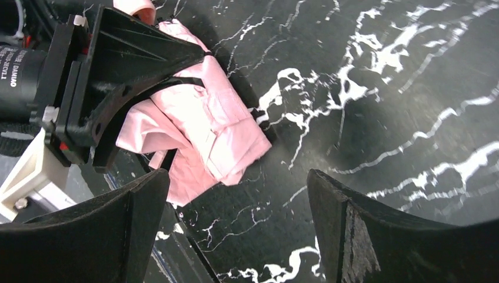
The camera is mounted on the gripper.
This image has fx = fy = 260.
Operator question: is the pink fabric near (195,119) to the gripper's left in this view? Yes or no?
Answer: yes
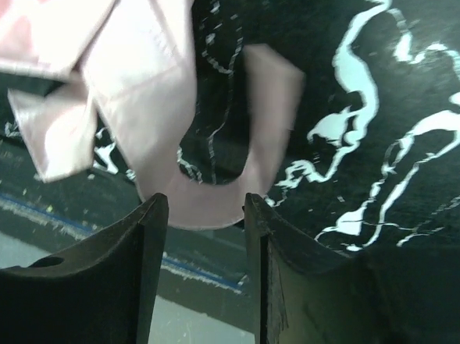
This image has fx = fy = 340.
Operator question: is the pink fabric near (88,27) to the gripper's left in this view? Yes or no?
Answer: yes
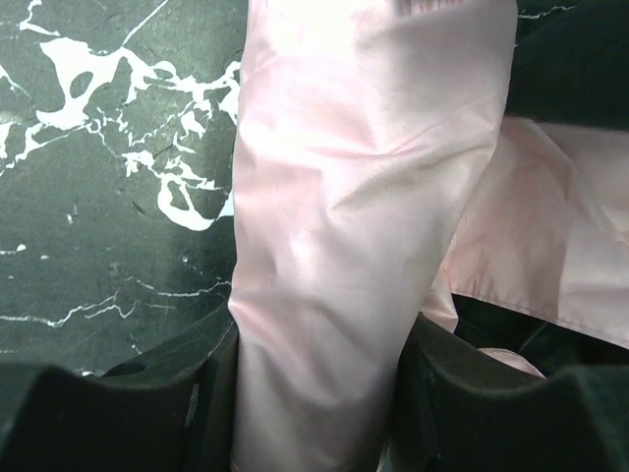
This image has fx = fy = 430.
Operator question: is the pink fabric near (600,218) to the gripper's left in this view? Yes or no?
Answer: no
